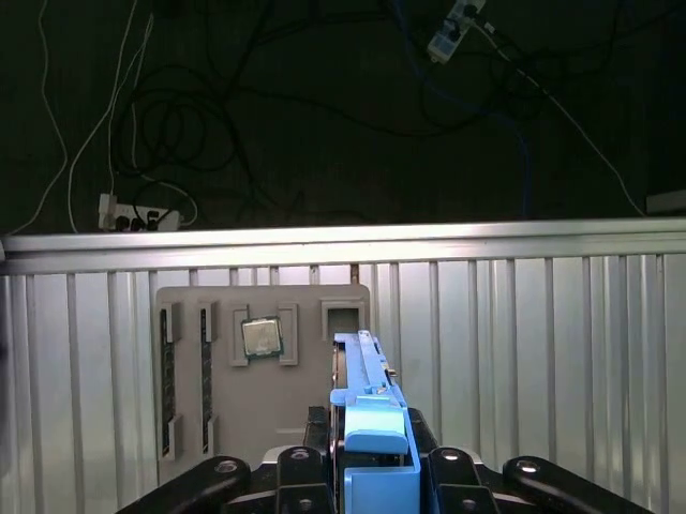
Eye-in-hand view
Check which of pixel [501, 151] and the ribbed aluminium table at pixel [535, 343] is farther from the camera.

Pixel [501, 151].

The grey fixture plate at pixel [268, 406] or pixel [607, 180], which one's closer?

Going with the grey fixture plate at pixel [268, 406].

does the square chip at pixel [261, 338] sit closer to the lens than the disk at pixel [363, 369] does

no

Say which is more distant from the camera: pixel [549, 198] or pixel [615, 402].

I think pixel [549, 198].

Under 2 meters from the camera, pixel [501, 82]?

yes

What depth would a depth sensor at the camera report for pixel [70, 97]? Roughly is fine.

It's 1.2 meters away.

